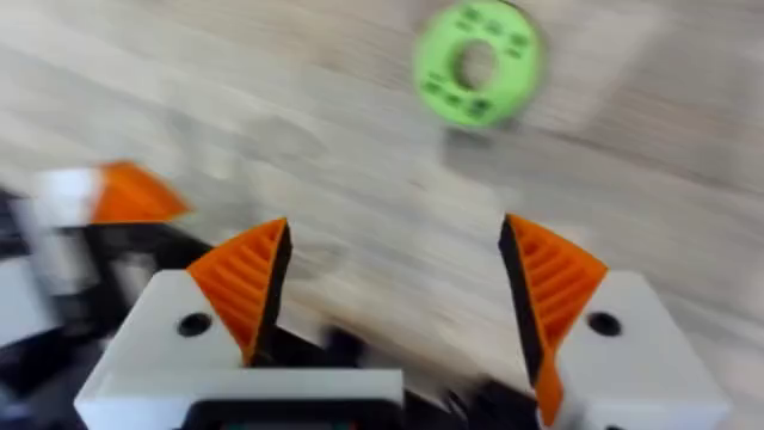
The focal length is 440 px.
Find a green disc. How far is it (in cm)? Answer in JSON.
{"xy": [486, 22], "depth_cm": 30.2}
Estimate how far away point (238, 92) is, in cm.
43.3
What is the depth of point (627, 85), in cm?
29.8
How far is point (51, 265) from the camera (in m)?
0.307
